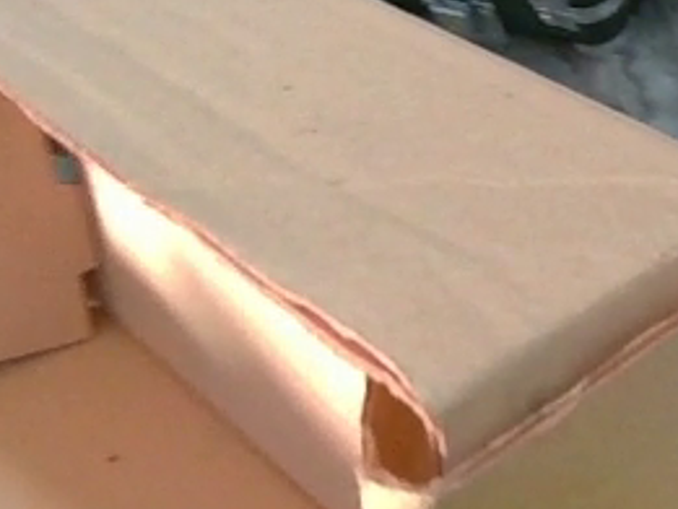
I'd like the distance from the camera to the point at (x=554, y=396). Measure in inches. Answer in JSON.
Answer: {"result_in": 2.6}
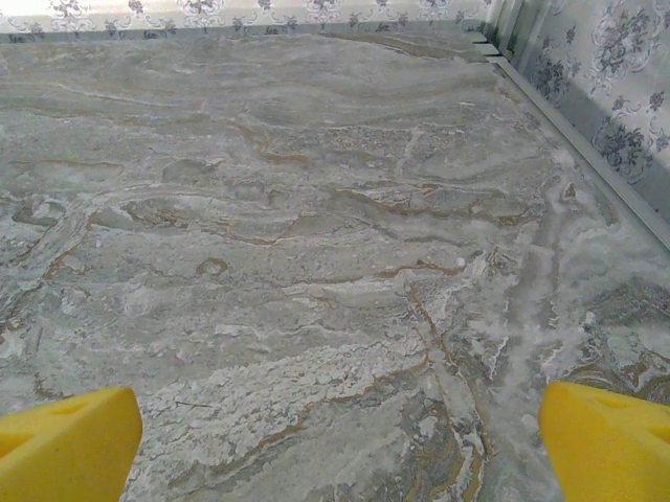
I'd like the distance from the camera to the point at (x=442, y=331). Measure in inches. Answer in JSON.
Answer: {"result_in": 7.2}
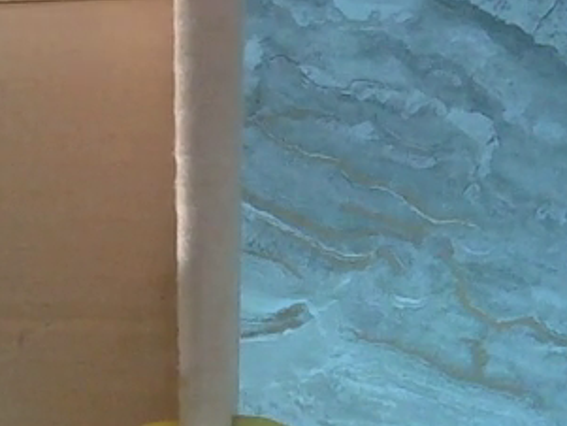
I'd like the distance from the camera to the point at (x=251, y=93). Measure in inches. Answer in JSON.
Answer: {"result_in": 7.7}
